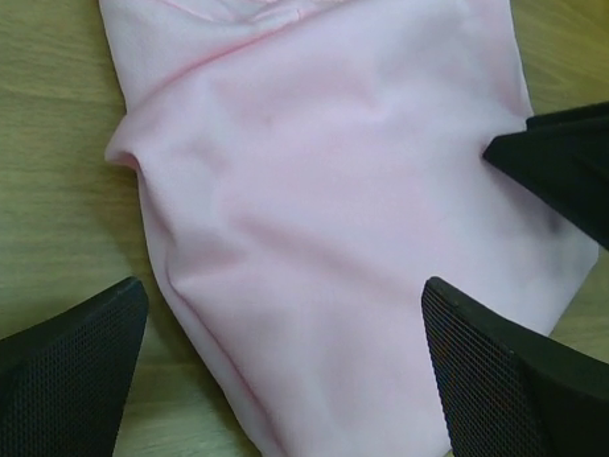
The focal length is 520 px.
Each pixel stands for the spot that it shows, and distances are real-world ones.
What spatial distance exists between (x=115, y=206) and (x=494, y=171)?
0.569 feet

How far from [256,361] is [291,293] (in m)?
0.027

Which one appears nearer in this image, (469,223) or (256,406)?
(256,406)

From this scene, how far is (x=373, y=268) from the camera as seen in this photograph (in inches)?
8.09

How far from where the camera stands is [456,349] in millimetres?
119

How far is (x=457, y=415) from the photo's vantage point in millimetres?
118

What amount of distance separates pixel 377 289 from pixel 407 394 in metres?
0.042

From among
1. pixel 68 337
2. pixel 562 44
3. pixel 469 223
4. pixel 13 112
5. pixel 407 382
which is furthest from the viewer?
pixel 562 44

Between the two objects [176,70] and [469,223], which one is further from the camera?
[469,223]

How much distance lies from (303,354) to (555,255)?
6.04 inches

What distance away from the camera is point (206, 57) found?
7.41 inches

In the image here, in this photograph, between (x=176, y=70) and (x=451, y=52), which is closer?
(x=176, y=70)

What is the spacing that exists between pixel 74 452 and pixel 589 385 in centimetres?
9.5

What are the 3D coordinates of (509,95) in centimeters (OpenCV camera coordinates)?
(11.0, -7.1, 27.7)

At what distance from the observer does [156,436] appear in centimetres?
17.6

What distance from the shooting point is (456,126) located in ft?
0.801

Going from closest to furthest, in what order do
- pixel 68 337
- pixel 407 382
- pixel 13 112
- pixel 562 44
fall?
1. pixel 68 337
2. pixel 13 112
3. pixel 407 382
4. pixel 562 44

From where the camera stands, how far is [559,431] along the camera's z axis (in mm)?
70

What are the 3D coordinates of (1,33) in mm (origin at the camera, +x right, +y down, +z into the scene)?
(-100, -64, 168)

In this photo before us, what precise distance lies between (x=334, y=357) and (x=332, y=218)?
5.2 centimetres

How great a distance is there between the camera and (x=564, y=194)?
0.730 ft

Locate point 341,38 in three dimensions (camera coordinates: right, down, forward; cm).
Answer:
(1.5, -7.7, 21.0)

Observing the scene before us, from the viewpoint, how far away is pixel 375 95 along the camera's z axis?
222 millimetres
